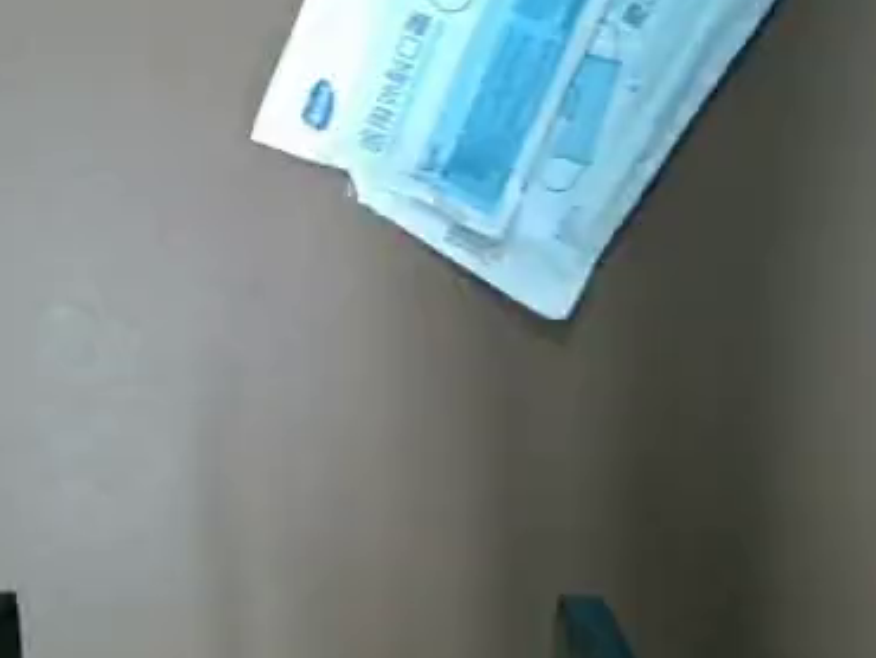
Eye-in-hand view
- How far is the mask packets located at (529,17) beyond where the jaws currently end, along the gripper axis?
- around 13.5 inches
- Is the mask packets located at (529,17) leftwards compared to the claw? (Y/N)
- N
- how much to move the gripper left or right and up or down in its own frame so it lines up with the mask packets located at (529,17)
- right: 3.9 inches and up: 6.4 inches
